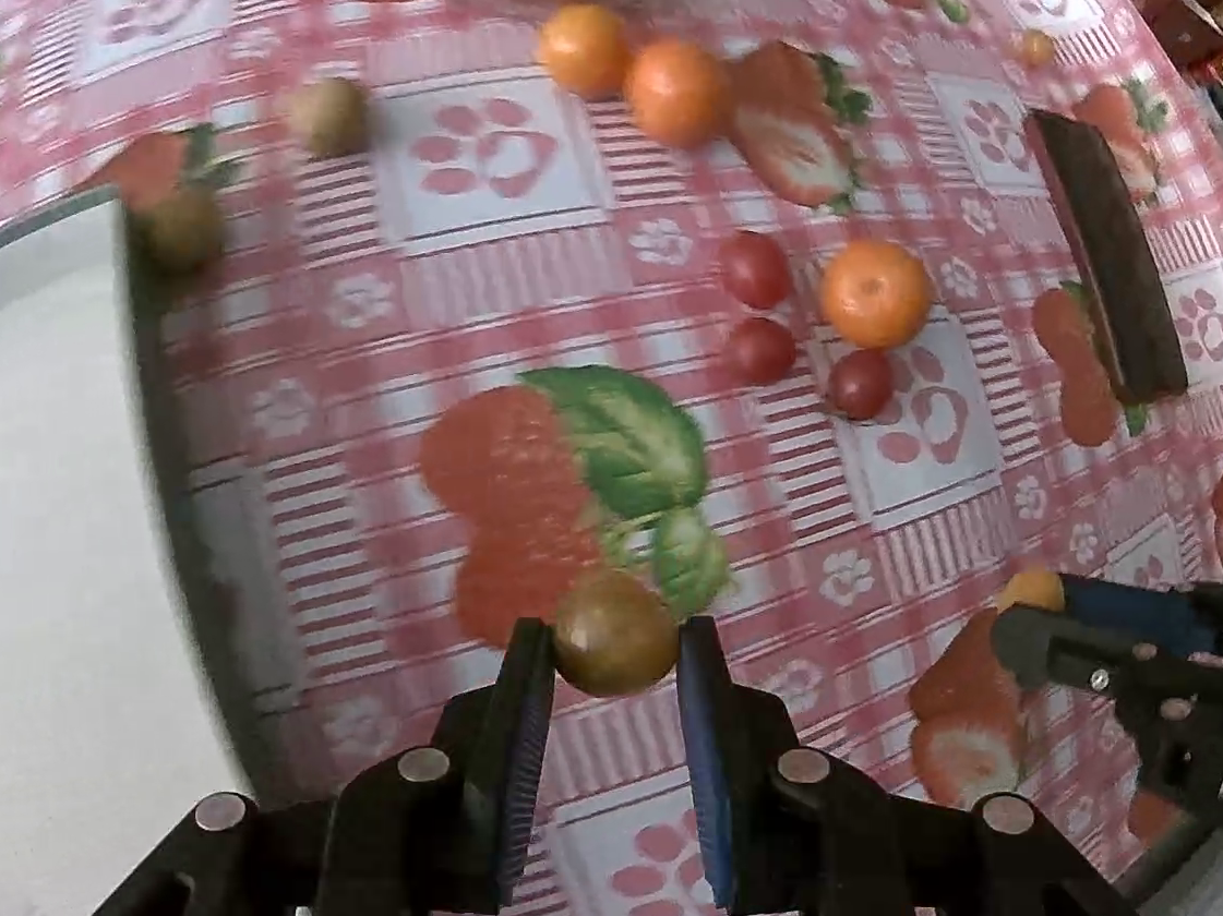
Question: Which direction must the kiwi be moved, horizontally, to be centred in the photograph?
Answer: Right.

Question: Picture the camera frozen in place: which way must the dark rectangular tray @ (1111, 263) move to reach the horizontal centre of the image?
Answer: Left.

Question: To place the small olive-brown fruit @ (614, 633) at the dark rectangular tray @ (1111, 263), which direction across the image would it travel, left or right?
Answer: Right.

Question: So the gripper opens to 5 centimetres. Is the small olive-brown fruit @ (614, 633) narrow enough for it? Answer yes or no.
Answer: Yes.

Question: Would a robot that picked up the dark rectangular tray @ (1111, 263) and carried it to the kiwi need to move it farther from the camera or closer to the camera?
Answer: Closer.

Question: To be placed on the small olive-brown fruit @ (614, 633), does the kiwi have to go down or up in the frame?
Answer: Down.

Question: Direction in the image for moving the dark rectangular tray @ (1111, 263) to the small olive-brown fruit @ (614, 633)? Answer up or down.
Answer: Down.

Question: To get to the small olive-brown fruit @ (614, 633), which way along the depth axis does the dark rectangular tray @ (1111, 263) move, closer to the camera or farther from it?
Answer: Closer.

